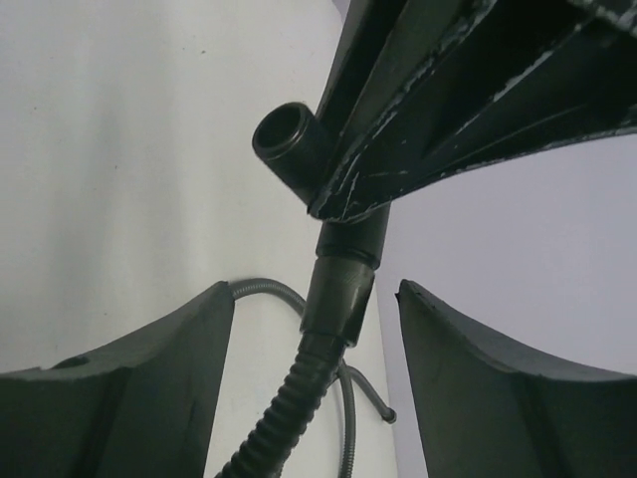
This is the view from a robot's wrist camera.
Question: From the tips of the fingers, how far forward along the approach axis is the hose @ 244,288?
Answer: 10.5 centimetres

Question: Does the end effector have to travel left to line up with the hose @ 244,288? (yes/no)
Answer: Yes

